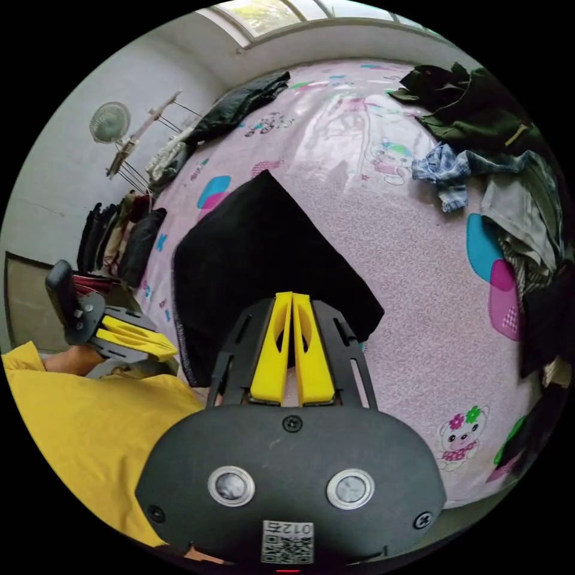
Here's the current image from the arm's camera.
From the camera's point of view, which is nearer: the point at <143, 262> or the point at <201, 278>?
point at <201, 278>
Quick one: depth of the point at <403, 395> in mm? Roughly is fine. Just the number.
181
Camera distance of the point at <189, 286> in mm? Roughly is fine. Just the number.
270
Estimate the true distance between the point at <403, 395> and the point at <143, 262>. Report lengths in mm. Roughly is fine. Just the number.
901
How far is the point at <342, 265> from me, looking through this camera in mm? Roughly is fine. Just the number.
231
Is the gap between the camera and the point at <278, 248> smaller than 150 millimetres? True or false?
False
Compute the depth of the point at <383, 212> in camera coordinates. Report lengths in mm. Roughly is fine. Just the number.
233
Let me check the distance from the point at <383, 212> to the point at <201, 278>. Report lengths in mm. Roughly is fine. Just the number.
326
